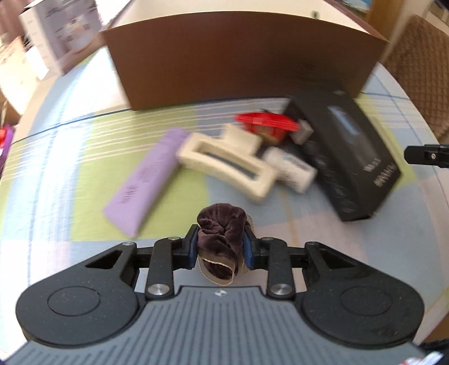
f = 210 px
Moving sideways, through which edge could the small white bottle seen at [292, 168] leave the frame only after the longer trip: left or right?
left
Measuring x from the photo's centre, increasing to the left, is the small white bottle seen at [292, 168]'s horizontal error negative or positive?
negative
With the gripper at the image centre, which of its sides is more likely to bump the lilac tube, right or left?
left
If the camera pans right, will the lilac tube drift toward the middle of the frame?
no
